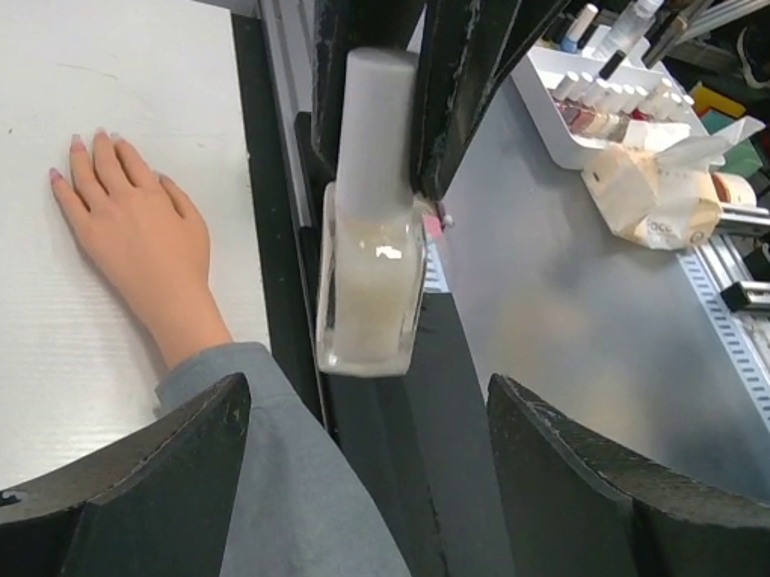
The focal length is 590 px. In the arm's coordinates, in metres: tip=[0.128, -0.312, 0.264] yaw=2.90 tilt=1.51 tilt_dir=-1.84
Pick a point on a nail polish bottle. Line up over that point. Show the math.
Nail polish bottle: pixel (370, 289)
Going straight down, the gripper lands at: (366, 388)
Error right in the picture ~ -0.012 m
Error up in the picture ~ 0.003 m
Picture right, in the arm's axes = (cos(yaw), sin(yaw)) = (cos(2.90), sin(2.90)) = (-0.971, 0.239)
Picture up, in the arm's axes = (-sin(yaw), cos(yaw)) = (-0.239, -0.971)
Move = error right * picture right + error up * picture up = -0.012 * (-0.971, 0.239) + 0.003 * (-0.239, -0.971) = (0.011, -0.006) m
Target = tip + move = (0.128, -0.312) + (0.011, -0.006) = (0.139, -0.318) m
Length of the move = sqrt(0.011**2 + (-0.006)**2) = 0.013 m
Already lined up (within 0.02 m)? 0.013 < 0.02, so yes
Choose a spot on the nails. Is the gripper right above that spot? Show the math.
Nails: pixel (76, 144)
Going straight down, the gripper lands at: (366, 388)
Error right in the picture ~ -0.149 m
Error up in the picture ~ 0.294 m
Picture right, in the arm's axes = (cos(yaw), sin(yaw)) = (cos(2.90), sin(2.90)) = (-0.971, 0.239)
Picture up, in the arm's axes = (-sin(yaw), cos(yaw)) = (-0.239, -0.971)
Move = error right * picture right + error up * picture up = -0.149 * (-0.971, 0.239) + 0.294 * (-0.239, -0.971) = (0.074, -0.321) m
Target = tip + move = (0.128, -0.312) + (0.074, -0.321) = (0.202, -0.633) m
Length of the move = sqrt(0.074**2 + (-0.321)**2) = 0.329 m
Lined up (within 0.02 m)? 0.329 >= 0.02, so no
